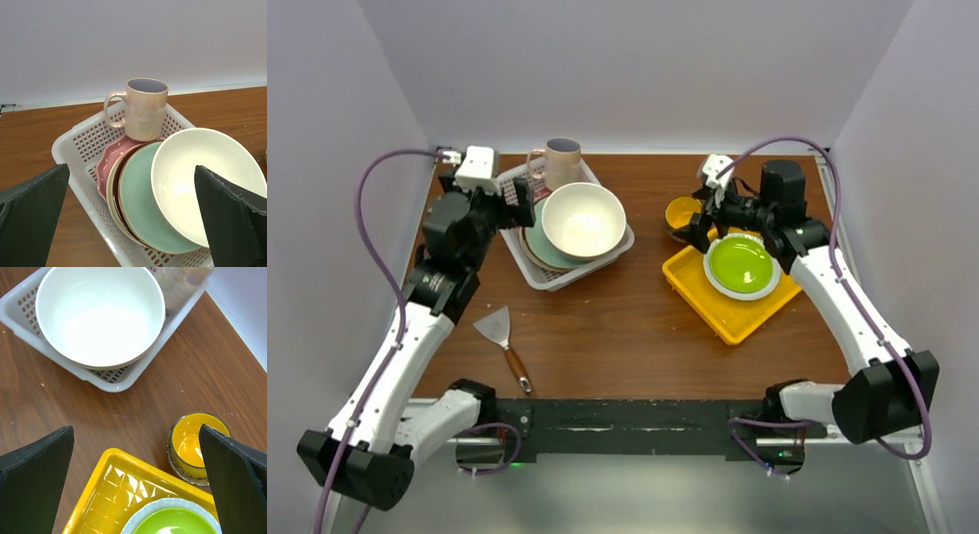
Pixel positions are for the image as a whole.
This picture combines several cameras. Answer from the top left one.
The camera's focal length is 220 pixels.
line length the pink dotted plate at (110, 167) to the pale green plate at (139, 203) (centimetres) = 12.4
the point at (80, 49) depth value (centimetres) = 54.4
measured depth of the point at (9, 10) (centimetres) = 45.7
the point at (185, 38) depth from viewpoint (centimetres) = 54.9
distance between the point at (53, 112) and the point at (89, 62) (centimetres) = 17.5
